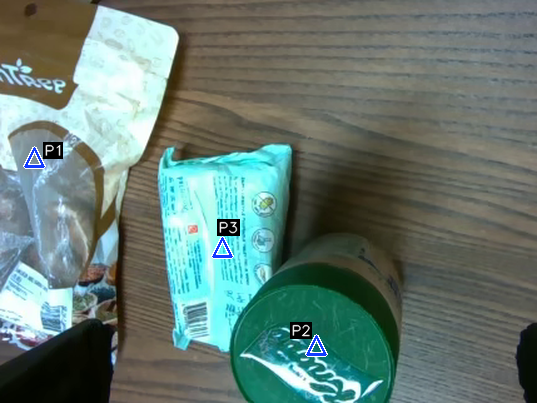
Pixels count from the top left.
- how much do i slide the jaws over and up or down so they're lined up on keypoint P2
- Adjust 3 millimetres to the left and 43 millimetres down.
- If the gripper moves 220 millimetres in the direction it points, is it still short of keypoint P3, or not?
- no
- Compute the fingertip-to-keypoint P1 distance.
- Close to 216 millimetres.
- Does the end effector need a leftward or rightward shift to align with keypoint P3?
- From what I can see, left.
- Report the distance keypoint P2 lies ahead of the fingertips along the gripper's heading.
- Still 41 millimetres.
